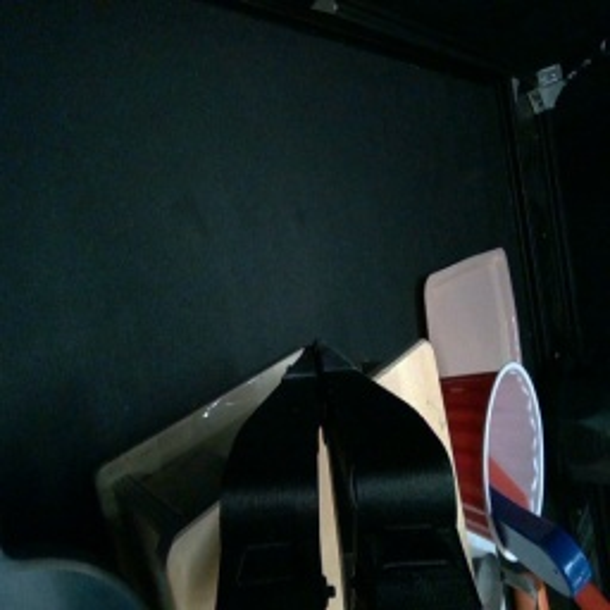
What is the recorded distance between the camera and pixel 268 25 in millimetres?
252

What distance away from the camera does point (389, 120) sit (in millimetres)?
332

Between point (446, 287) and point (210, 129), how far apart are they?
25.2cm

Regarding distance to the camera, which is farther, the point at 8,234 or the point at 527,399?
the point at 527,399

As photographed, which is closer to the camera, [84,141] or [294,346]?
[84,141]

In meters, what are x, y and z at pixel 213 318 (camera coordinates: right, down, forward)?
(-0.055, 0.003, 0.217)

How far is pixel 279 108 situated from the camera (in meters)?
0.255

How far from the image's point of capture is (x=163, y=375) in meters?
0.196

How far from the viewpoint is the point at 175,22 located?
0.210 meters

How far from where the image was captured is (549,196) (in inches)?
21.86

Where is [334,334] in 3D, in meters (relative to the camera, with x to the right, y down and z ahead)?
(0.020, 0.014, 0.274)

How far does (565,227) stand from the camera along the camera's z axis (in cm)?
57.5

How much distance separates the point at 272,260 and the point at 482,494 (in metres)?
0.170

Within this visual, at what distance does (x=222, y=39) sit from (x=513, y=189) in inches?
16.67

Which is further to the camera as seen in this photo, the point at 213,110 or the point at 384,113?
the point at 384,113

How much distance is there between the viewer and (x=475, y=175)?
0.429 metres

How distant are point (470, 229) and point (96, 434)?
38.6 centimetres

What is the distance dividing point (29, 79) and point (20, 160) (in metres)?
0.029

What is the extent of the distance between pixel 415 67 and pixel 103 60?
11.34 inches

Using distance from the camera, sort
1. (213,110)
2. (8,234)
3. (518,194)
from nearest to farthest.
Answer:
(8,234), (213,110), (518,194)

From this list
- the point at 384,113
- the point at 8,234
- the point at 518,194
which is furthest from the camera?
the point at 518,194

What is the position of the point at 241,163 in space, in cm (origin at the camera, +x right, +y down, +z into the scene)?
(-4.1, -6.9, 23.3)

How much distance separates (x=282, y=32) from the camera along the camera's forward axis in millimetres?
259
